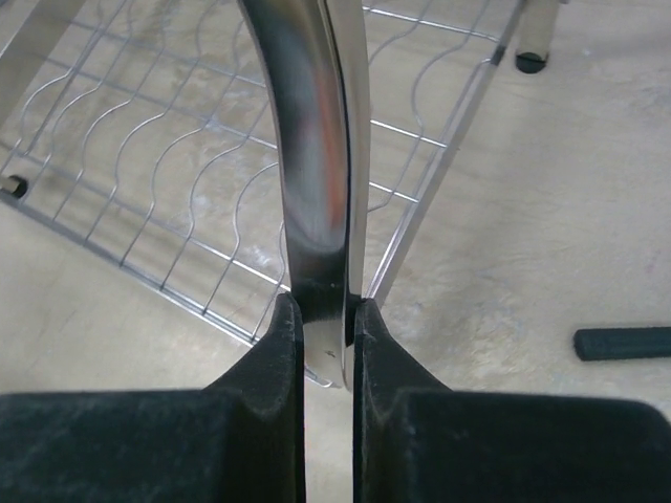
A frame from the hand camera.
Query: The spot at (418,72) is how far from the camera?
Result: approx. 35.8 cm
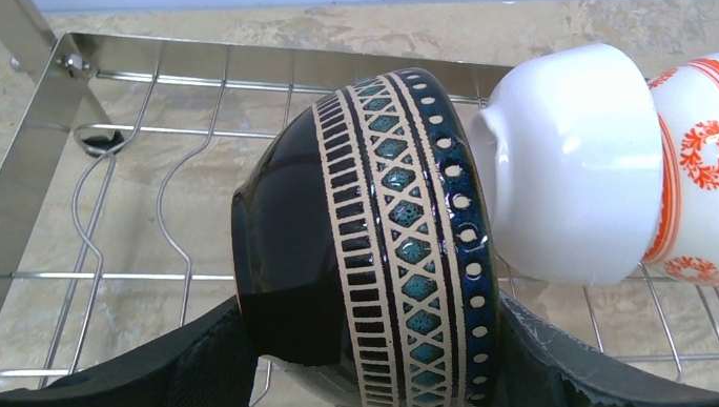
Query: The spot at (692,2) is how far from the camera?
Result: approx. 44.6 cm
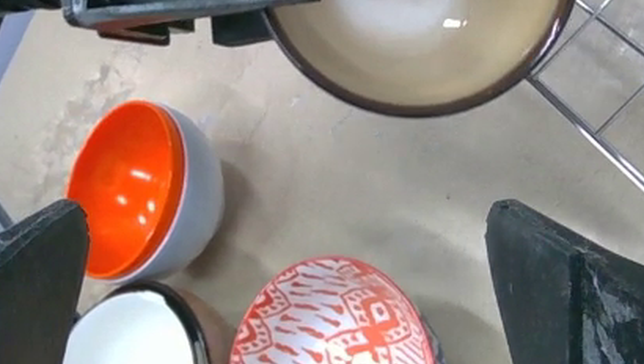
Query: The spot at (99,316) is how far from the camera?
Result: approx. 39.5 cm
